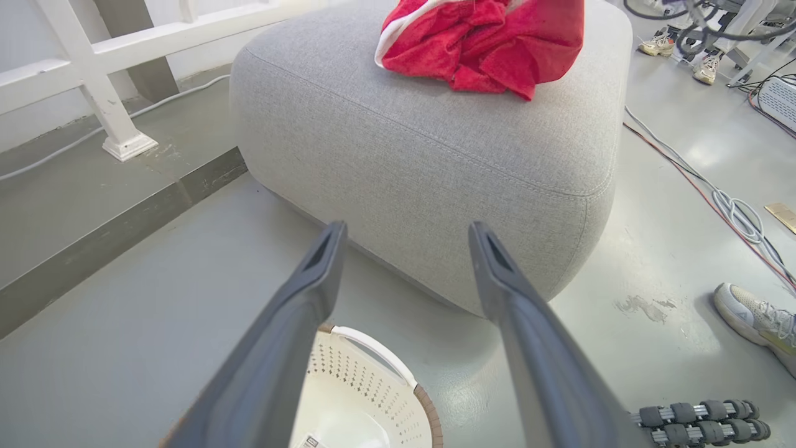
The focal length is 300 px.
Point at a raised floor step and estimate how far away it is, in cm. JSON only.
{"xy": [125, 218], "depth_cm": 48.6}
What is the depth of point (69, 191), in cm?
49.1
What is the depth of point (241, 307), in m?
0.483
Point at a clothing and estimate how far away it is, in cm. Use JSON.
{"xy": [485, 43], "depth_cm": 31.4}
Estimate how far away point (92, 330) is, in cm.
42.4
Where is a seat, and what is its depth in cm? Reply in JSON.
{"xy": [436, 156], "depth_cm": 31.9}
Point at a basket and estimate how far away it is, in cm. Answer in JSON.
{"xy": [373, 385], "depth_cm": 37.8}
